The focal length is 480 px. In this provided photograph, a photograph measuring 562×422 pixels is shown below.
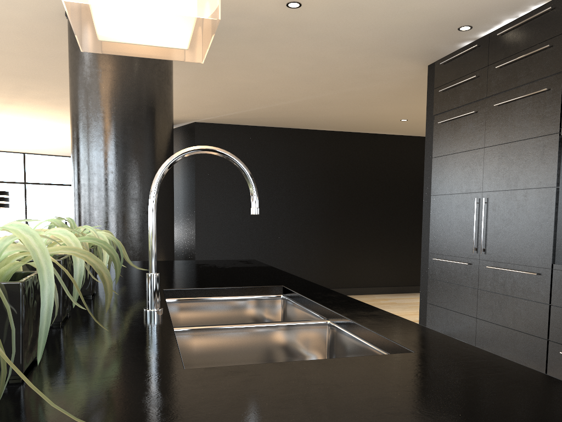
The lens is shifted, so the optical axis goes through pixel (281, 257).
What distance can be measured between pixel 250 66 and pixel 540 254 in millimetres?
3037

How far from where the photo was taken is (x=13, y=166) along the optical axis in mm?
11168

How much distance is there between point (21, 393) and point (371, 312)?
0.85 metres

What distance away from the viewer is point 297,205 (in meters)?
7.88

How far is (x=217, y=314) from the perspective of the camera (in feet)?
5.55

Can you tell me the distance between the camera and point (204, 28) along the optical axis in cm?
220

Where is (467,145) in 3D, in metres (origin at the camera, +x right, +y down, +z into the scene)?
(1.52, -0.91, 3.94)

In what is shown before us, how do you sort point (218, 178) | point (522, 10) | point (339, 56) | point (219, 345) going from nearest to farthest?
1. point (219, 345)
2. point (522, 10)
3. point (339, 56)
4. point (218, 178)

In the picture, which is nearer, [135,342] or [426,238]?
[135,342]

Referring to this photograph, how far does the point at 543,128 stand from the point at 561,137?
16 centimetres

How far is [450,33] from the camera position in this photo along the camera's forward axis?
12.3 feet

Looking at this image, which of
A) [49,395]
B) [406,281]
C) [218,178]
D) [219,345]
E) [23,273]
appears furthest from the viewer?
[406,281]

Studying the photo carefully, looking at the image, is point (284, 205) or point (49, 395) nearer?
point (49, 395)

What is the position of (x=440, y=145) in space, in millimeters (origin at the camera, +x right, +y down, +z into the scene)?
(1418, -993, 4293)

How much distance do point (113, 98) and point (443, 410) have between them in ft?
11.1

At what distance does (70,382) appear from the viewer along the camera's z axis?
2.34 ft

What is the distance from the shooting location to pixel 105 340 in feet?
3.13

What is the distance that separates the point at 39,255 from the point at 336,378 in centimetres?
48

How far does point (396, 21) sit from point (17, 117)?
19.7ft

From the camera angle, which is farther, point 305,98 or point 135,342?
point 305,98

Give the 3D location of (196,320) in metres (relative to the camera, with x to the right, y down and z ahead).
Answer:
(-0.29, 0.22, 1.67)

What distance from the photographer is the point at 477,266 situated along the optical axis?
12.6 feet

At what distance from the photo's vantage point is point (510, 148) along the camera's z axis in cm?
349
